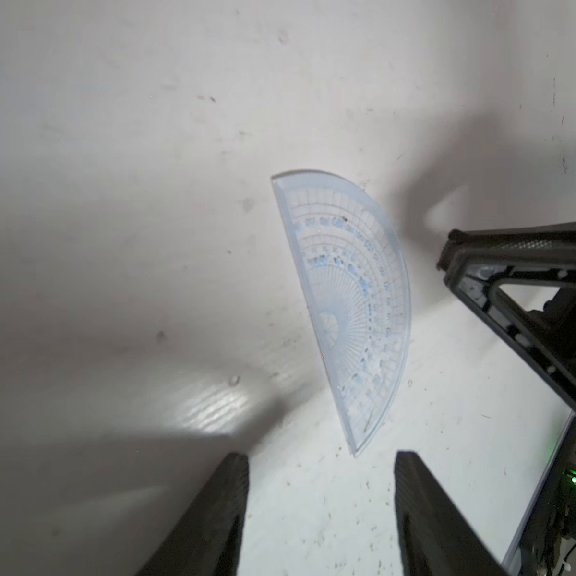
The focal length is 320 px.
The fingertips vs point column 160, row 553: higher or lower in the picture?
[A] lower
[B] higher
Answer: B
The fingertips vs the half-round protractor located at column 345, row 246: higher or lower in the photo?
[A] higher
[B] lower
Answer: B
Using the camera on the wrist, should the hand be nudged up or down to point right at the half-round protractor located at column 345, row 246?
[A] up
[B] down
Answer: A
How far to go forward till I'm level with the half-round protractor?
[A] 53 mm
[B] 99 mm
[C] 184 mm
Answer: A
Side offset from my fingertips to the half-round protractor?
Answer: right 8 mm
